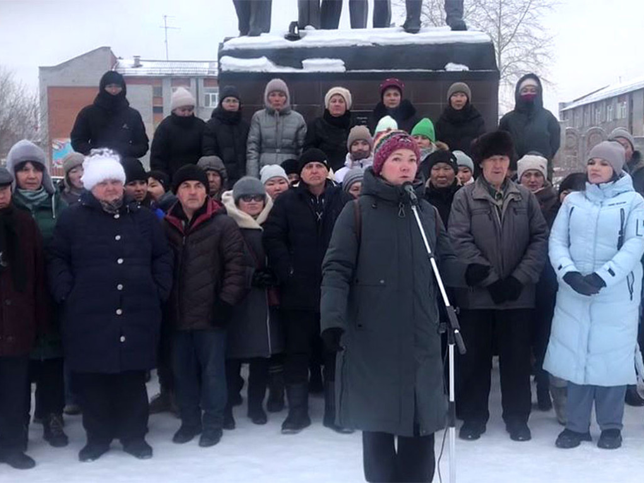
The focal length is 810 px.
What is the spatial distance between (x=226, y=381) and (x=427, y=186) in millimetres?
2062

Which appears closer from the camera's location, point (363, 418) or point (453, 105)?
point (363, 418)

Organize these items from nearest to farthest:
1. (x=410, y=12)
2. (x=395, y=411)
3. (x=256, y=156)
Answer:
(x=395, y=411)
(x=256, y=156)
(x=410, y=12)

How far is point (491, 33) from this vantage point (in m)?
27.0

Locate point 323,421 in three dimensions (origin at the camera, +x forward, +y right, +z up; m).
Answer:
(5.90, 0.01, -1.31)

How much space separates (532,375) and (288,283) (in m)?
2.56

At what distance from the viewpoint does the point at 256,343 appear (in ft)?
19.0

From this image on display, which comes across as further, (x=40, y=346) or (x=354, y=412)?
(x=40, y=346)

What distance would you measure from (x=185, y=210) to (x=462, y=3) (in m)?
5.92

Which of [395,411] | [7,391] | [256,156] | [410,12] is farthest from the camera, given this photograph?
[410,12]

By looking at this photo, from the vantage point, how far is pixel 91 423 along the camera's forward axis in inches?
209

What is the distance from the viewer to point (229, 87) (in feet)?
26.3

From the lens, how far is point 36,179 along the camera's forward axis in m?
5.55

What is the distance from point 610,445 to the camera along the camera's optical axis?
5.32 metres

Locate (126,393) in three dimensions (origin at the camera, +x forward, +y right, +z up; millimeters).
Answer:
(5372, -1290, -1001)

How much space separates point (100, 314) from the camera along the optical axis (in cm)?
514

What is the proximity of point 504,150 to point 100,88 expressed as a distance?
13.9 feet

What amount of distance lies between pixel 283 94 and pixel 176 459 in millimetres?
3880

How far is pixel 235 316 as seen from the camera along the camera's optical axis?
18.9 ft

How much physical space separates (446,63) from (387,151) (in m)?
5.78

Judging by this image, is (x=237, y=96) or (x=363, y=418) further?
(x=237, y=96)

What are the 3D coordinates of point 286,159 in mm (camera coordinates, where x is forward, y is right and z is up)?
(7663, -330, 774)

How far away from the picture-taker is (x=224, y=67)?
9109mm
